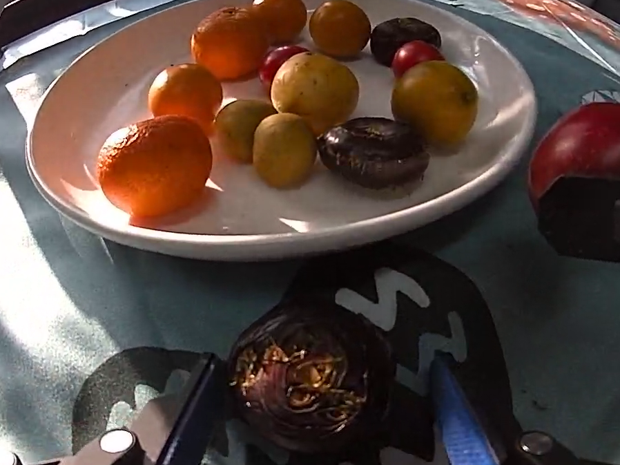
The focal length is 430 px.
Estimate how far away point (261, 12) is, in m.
0.244
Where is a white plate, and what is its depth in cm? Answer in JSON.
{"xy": [242, 219], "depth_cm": 15.9}
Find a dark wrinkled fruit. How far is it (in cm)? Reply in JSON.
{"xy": [311, 372], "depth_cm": 10.3}
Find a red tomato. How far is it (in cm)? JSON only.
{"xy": [603, 137], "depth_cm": 7.9}
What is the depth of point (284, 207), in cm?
16.3
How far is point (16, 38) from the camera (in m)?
0.300
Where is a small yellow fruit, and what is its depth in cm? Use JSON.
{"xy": [434, 97], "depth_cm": 15.9}
